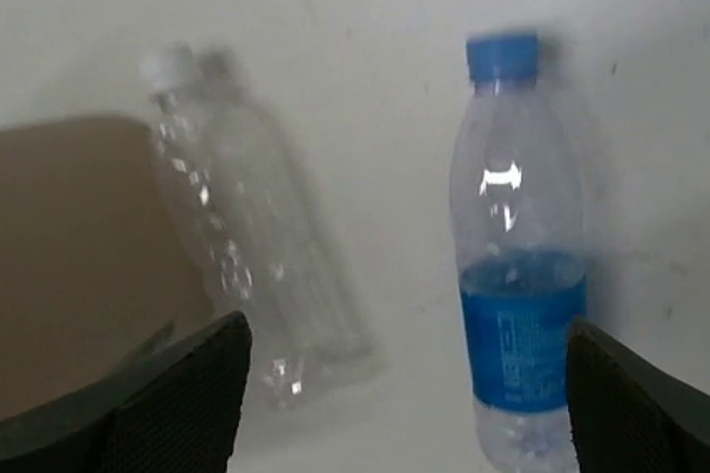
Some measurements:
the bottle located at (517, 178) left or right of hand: right
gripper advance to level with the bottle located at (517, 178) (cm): 16.7
